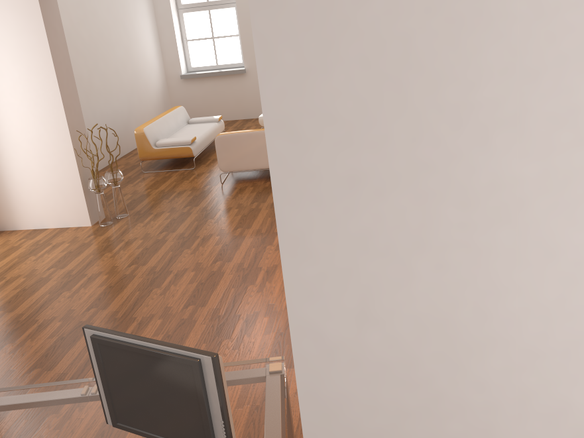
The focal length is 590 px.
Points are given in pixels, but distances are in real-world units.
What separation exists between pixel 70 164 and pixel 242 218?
6.36ft

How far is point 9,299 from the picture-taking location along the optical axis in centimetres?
497

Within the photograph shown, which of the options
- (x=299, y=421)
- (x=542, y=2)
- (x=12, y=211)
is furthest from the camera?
(x=12, y=211)

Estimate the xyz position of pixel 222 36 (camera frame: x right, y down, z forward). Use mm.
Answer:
(-1403, -3676, 11799)

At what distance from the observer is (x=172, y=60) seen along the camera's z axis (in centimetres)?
1178

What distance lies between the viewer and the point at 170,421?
5.98ft

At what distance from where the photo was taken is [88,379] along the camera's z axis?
2.37 m

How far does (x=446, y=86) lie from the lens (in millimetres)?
843

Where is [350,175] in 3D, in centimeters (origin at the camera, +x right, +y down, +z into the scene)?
(9, -7, 91)

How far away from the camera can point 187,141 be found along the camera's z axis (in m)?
8.40

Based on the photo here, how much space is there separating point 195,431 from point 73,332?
9.33 ft

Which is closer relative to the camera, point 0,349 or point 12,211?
point 0,349

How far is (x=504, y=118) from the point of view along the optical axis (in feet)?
2.78

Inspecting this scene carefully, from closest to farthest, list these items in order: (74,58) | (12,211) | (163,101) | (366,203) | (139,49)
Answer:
(366,203) → (12,211) → (74,58) → (139,49) → (163,101)

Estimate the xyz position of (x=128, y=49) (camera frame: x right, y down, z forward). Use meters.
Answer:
(-2.86, -2.97, 10.26)

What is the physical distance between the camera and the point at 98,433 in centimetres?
205

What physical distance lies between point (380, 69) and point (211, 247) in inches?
190

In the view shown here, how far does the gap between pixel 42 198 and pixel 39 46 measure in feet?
5.39

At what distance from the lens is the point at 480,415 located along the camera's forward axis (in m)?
1.03

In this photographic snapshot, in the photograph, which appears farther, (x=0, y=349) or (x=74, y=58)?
(x=74, y=58)

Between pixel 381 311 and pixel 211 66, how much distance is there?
11.7m

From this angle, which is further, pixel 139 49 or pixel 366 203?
pixel 139 49

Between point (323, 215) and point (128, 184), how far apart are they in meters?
7.51
